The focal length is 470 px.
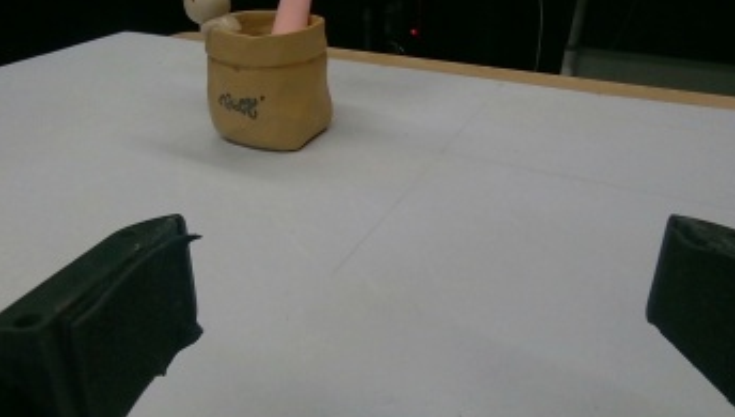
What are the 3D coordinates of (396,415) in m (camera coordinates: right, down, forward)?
(0.010, 0.069, 0.151)

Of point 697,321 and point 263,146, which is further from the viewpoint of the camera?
point 263,146

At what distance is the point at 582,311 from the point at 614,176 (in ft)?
0.388

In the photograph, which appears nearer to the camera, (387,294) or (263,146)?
(387,294)

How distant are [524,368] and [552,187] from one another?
0.427 ft

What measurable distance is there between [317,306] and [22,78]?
0.464 meters

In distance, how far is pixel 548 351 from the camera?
0.170 m

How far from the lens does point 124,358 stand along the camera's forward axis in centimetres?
6.8

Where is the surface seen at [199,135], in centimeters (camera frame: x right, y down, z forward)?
(-12.2, -5.3, 34.4)

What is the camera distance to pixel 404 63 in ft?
1.679

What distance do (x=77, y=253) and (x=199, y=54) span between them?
0.351 meters

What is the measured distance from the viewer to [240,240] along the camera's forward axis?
23.5 centimetres

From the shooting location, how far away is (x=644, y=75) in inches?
58.21

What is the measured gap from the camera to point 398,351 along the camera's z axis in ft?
0.568

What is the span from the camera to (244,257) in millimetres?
224

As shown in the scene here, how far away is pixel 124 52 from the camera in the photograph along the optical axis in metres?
0.544

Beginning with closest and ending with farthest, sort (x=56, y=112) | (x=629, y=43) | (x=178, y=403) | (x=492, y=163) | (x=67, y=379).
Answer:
1. (x=67, y=379)
2. (x=178, y=403)
3. (x=492, y=163)
4. (x=56, y=112)
5. (x=629, y=43)

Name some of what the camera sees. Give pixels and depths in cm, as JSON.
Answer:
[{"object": "holder", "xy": [270, 80], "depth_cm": 28.5}]
